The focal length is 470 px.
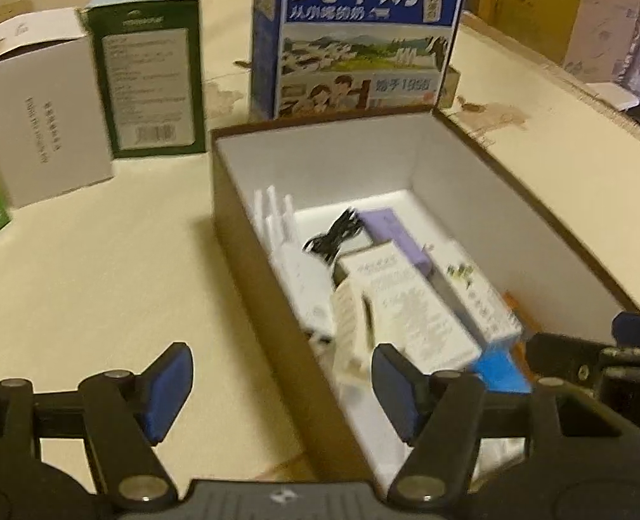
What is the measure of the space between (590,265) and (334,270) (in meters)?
0.220

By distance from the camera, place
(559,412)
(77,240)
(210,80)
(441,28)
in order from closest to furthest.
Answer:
(559,412), (77,240), (441,28), (210,80)

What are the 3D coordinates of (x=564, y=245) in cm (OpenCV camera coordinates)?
(20.5, -1.0, 35.7)

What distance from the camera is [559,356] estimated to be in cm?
18.7

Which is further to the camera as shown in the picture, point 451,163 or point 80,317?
point 451,163

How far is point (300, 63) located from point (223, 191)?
0.175 metres

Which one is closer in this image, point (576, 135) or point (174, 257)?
point (174, 257)

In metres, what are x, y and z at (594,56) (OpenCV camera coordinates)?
(0.769, -0.545, 1.058)

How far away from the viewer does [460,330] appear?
372mm

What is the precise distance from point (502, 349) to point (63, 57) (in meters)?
0.494

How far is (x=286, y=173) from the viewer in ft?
1.516

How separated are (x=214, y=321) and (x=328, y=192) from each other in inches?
7.64

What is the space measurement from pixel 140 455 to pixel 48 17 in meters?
0.533

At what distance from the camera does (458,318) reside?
1.331 feet

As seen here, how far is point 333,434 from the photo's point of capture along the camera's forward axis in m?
0.246

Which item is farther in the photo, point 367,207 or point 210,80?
point 210,80

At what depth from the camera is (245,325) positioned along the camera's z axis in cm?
40.0

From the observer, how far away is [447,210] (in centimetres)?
50.3

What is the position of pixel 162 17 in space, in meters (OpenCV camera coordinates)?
(-0.163, -0.256, 0.432)

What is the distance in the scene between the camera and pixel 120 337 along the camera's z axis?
37.2cm

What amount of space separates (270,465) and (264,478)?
0.011m

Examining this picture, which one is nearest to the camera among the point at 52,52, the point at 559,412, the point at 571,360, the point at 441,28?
the point at 559,412

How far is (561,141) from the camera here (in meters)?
0.720
